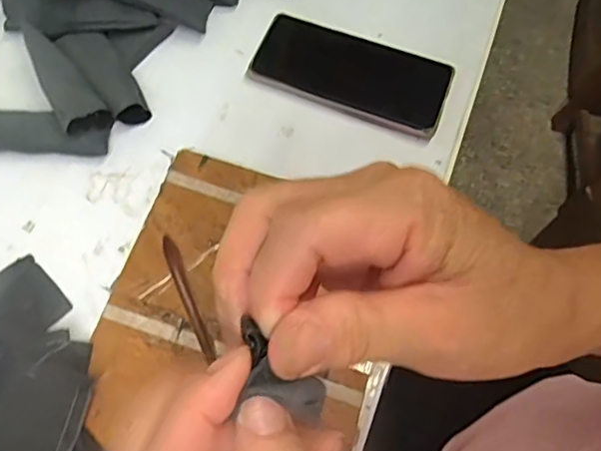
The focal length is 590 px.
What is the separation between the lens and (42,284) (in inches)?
15.74

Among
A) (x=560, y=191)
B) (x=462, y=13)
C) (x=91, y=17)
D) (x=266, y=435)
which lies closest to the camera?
(x=266, y=435)

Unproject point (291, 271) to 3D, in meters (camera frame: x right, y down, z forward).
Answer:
(-0.003, 0.013, 0.164)

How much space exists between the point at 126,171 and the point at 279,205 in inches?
11.60

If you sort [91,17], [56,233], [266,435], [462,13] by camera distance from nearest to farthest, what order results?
1. [266,435]
2. [56,233]
3. [91,17]
4. [462,13]

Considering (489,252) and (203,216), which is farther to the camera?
(203,216)

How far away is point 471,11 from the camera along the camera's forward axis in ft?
1.783

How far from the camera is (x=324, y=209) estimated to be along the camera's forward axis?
6.49 inches

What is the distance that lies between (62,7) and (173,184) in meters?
0.183

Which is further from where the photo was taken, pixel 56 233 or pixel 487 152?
pixel 487 152

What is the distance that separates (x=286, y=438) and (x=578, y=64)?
5.179ft

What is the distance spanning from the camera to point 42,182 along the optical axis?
43.4cm

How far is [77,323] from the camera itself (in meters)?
0.395

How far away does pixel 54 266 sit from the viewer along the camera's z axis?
0.411m

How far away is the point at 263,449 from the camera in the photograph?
163 millimetres

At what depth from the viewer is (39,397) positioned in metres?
0.346

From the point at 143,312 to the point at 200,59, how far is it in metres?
0.230

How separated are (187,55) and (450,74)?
0.225m

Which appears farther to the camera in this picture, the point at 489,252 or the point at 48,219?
the point at 48,219

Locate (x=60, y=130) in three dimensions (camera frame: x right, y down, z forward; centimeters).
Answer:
(-17.7, -7.0, 41.9)

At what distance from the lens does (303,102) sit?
48.3cm

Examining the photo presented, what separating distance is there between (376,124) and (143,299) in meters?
0.230

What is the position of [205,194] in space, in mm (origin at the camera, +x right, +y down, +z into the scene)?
(-71, -23, 431)
